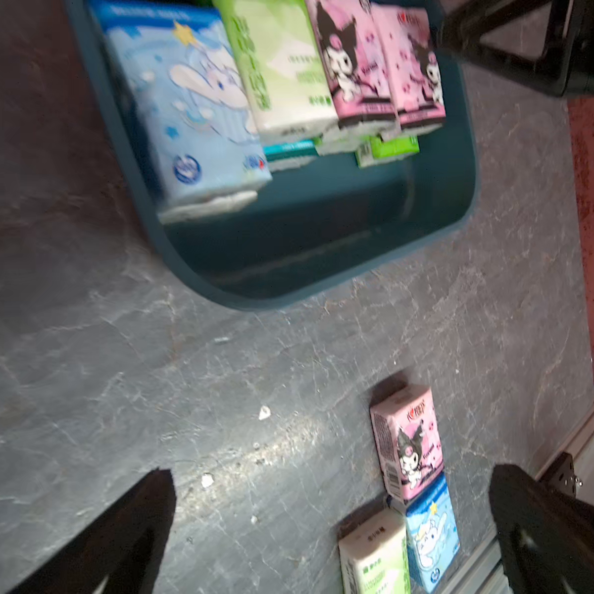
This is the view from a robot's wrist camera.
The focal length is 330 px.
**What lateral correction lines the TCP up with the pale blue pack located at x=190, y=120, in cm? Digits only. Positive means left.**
+5.9

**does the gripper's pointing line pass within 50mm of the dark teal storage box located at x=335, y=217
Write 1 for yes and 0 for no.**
1

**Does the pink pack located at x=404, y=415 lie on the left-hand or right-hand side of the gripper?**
right

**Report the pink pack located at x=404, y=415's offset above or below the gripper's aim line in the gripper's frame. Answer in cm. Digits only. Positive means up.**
-11.1

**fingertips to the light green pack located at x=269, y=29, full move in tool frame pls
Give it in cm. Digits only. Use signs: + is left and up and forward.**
[+3.1, +12.3, +14.0]

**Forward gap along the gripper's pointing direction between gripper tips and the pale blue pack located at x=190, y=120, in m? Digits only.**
0.092

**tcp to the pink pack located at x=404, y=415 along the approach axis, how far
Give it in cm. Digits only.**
13.4

